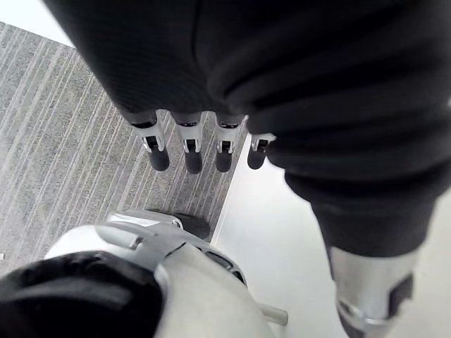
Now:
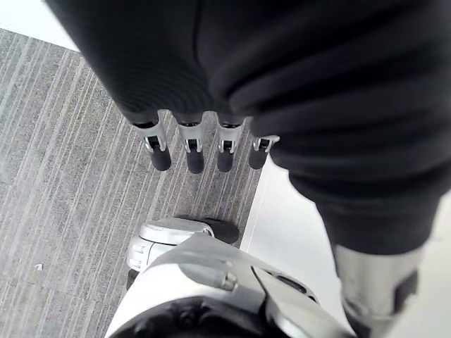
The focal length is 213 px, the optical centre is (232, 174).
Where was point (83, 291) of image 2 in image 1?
hidden
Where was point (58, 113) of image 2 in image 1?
[30, 100]
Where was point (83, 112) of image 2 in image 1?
[56, 101]
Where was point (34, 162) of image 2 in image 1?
[2, 149]
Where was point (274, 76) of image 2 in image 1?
on the gripper
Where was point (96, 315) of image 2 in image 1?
hidden
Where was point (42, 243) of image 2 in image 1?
[5, 232]
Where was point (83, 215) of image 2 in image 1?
[49, 205]
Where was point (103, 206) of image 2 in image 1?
[70, 197]
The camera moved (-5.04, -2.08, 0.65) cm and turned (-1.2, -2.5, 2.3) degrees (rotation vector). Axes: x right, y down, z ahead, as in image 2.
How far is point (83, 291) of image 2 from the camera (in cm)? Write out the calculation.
Match in image 1: hidden, so can't triangulate
Estimated depth ≈ 54.9 cm
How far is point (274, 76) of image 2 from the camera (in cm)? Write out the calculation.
Match in image 1: it moves with the camera, so can't triangulate
Estimated depth ≈ 5.8 cm
